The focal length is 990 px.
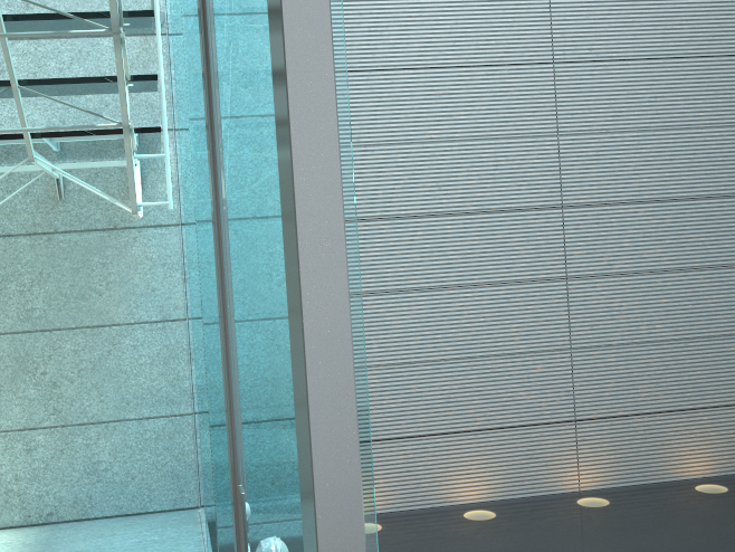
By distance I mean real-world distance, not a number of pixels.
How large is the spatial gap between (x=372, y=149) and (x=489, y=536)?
1.62 meters

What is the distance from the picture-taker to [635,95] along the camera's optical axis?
4.38m

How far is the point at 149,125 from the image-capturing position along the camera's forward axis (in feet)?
13.5

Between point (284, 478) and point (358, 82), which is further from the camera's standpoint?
point (358, 82)

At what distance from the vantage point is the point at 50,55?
4.03 m

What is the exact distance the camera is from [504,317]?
14.1 ft

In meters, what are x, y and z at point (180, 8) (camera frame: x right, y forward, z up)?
(-0.44, 2.32, 0.64)

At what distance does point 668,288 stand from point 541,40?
1.22 metres

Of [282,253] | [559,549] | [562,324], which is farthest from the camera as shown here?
[562,324]

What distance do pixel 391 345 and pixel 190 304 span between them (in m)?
1.17

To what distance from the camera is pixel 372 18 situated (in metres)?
4.14

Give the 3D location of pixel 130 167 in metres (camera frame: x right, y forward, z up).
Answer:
(-0.73, 3.02, 0.34)

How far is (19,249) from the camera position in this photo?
4.03 meters

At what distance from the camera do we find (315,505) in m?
0.56

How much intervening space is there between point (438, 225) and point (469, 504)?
1199mm

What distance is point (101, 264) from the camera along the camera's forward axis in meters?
4.10

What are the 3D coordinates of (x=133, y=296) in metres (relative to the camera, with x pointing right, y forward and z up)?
(-0.99, 4.13, -0.09)

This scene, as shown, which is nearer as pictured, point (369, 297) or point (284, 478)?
point (284, 478)

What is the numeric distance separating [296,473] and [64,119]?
3657 mm

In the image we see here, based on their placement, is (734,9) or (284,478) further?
(734,9)

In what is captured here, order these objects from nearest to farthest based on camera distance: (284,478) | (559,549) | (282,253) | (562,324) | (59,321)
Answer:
(282,253) < (284,478) < (559,549) < (59,321) < (562,324)

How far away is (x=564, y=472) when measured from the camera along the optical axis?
4.37 meters

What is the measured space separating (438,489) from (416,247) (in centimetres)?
104
